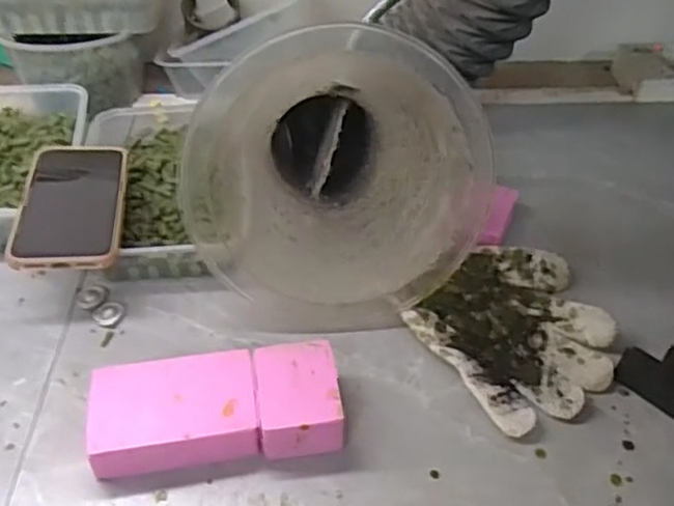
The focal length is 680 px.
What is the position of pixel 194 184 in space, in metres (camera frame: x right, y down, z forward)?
(-0.099, -0.048, 0.477)

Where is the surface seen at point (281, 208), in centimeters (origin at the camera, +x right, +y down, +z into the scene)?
(-4.6, -3.7, 56.7)

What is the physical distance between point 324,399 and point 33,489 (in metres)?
0.194

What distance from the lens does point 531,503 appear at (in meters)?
0.430

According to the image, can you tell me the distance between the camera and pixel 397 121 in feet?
1.779

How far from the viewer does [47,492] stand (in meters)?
0.436

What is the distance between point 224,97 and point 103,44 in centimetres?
33.2

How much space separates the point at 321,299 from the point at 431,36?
27.7cm

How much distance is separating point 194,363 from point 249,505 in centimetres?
10.4

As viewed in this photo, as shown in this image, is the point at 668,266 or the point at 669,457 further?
the point at 668,266

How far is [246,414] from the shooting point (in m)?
0.443

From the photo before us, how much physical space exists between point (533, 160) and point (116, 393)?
19.02 inches

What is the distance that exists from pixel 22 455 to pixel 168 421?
10.7 centimetres

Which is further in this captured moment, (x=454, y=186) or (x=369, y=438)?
(x=454, y=186)

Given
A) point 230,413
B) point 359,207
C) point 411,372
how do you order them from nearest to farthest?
1. point 230,413
2. point 411,372
3. point 359,207

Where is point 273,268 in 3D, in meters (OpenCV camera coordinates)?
(-0.051, 0.012, 0.544)

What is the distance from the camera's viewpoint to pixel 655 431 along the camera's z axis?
0.470 meters

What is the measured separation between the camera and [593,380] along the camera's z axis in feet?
1.639

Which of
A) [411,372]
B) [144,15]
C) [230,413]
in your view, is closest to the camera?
[230,413]

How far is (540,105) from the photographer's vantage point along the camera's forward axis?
0.820 m

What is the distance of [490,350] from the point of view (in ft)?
1.691

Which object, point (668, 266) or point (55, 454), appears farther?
point (668, 266)

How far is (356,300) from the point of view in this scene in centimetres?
53.1
